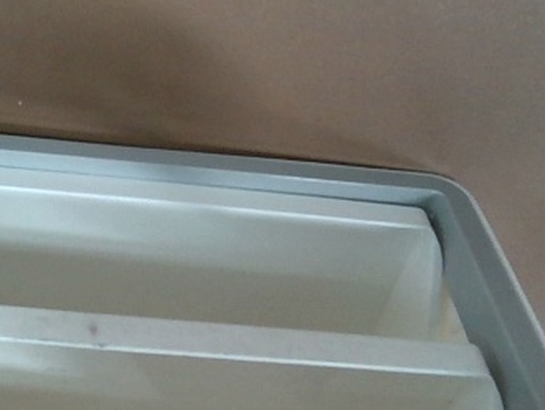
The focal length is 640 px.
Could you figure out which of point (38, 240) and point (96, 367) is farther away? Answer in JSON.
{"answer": "point (38, 240)"}
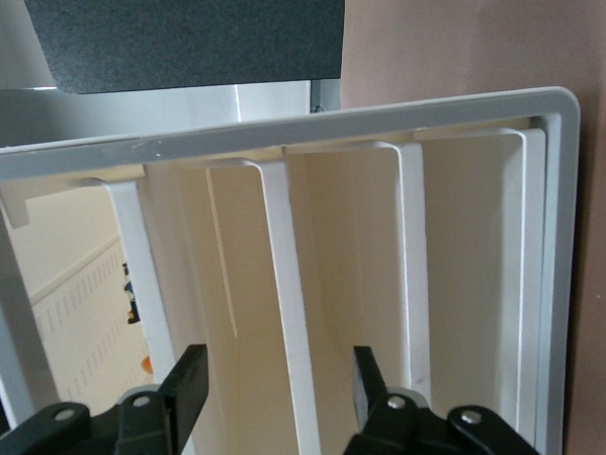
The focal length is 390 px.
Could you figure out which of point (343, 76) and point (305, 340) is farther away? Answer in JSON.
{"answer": "point (343, 76)"}
